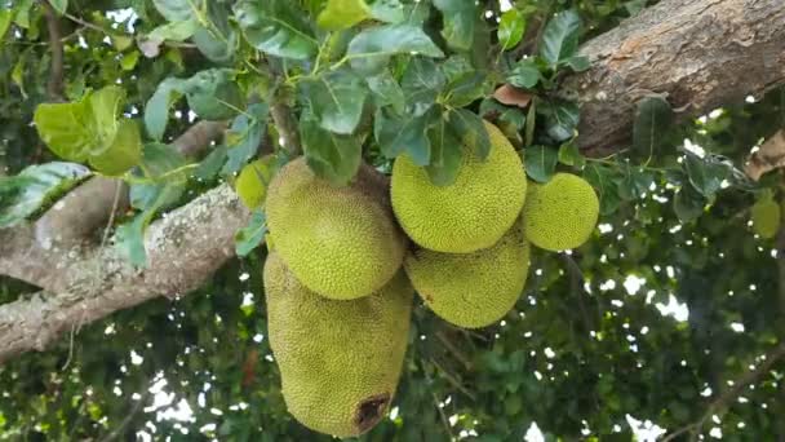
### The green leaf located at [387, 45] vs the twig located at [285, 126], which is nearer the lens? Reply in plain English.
Of the green leaf located at [387, 45] and the twig located at [285, 126], the shallower in depth is the green leaf.

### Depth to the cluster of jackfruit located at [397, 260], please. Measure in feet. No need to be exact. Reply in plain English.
In this image, the depth of the cluster of jackfruit located at [397, 260] is roughly 10 ft.

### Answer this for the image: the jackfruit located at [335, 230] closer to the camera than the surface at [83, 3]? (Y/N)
Y

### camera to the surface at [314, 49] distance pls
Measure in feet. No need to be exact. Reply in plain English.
Looking through the camera, the surface at [314, 49] is about 8 ft away.

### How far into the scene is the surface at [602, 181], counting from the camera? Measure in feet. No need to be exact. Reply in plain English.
The range from the camera to the surface at [602, 181] is 10 ft.

